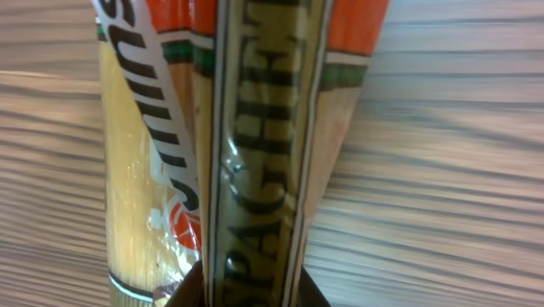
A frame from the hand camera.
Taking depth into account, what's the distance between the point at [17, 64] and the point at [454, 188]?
approximately 15.1 cm

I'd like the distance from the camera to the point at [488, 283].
approximately 11.7 cm

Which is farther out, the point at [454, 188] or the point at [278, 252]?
the point at [454, 188]

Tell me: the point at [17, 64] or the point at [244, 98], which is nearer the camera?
the point at [244, 98]

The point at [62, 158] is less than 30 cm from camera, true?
yep

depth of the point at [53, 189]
approximately 12.4 cm

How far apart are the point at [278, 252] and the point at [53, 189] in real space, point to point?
approximately 10.1 cm

